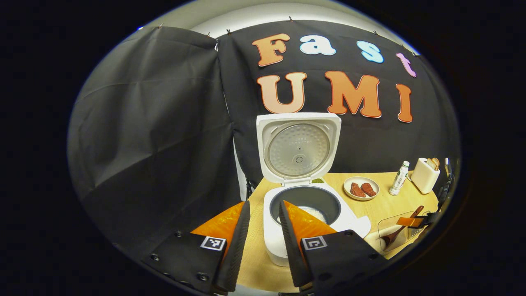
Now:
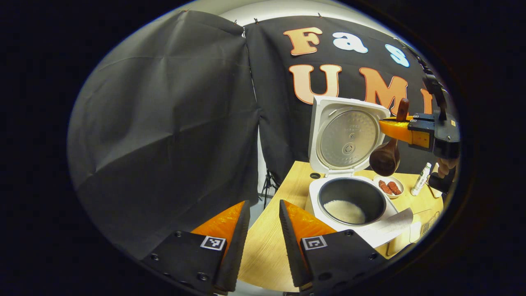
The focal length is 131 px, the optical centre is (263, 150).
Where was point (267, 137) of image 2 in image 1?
[242, 148]
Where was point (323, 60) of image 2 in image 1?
[289, 69]
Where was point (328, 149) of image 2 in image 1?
[278, 162]
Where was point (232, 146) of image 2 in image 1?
[208, 160]
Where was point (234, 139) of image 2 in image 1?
[209, 153]
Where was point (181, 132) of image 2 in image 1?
[160, 152]
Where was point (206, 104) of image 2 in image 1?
[180, 124]
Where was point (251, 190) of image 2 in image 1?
[234, 198]
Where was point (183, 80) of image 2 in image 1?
[157, 105]
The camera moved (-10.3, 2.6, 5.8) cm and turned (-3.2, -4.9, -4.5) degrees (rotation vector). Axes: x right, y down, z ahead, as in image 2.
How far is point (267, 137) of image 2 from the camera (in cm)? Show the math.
Match in image 1: (242, 148)
Lens distortion: small
Corrected for the turn = (242, 148) rotated by (3.2, 4.9, 4.5) degrees = (254, 140)
Disparity in x = 254 - 267 = -13 px
Pixels from centre = 254 - 263 = -9 px
Depth = (focal length * move right - pixels from centre * move ahead) / disparity = (131 * (-10.3) - (-9) * 5.8) / (-13) = (-1349.3 - (-52.2)) / (-13) = -1297.1 / (-13) = 99.8 cm
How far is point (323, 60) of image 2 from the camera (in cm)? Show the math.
Match in image 1: (289, 69)
Lens distortion: too large to triangulate
Estimated depth: about 56.4 cm
